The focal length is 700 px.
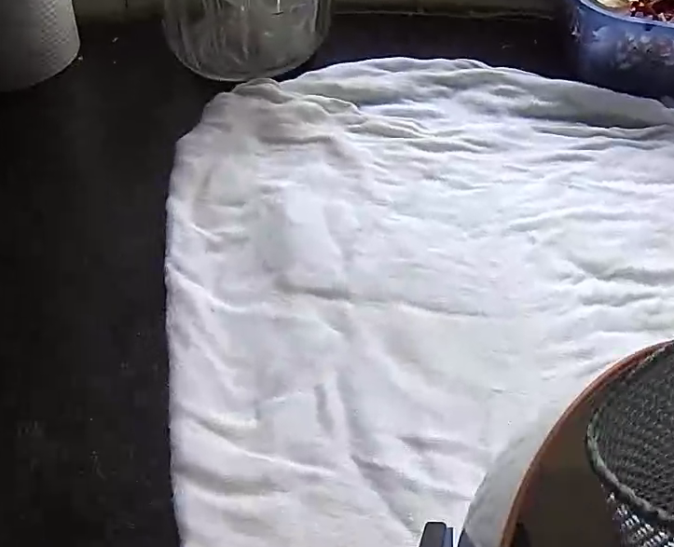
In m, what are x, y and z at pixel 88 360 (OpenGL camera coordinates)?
(-0.093, -0.029, -0.246)

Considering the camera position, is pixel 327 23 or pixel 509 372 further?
pixel 327 23

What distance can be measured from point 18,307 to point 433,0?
0.30m

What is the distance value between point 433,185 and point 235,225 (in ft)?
0.28

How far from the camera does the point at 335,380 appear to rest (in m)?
0.24

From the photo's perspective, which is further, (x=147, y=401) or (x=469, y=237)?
(x=469, y=237)

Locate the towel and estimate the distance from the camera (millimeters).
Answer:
(441, 272), 267 millimeters

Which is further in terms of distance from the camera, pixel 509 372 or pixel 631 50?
pixel 631 50

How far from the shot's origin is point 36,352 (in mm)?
250

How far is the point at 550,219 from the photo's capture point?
0.28 metres

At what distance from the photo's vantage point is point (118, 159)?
0.32 meters

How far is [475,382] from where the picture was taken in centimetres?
23.5

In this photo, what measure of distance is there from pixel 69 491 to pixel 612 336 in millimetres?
202

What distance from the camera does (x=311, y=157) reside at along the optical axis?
31.2 centimetres

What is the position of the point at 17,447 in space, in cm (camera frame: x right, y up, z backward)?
(-11.6, -5.6, -22.3)

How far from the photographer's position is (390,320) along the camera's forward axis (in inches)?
9.96

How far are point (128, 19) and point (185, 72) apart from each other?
0.09 m

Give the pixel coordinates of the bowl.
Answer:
[553, 496]

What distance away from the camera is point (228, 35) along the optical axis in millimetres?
335
